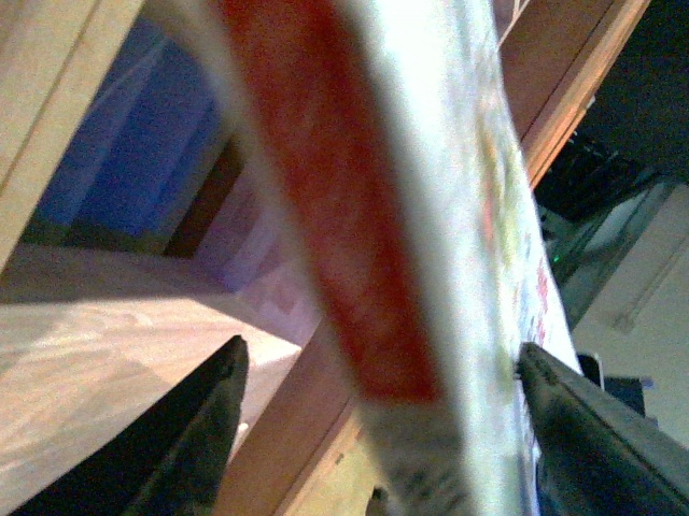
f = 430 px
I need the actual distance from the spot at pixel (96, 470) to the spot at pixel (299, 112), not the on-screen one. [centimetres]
Approximately 6.2 cm
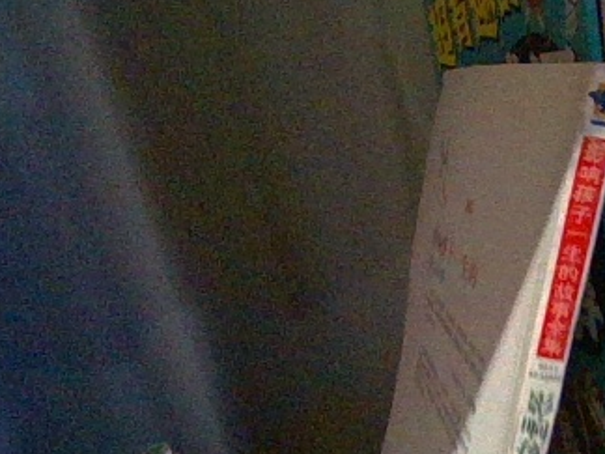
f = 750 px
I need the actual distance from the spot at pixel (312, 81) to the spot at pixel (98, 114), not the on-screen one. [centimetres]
Approximately 12.8 cm
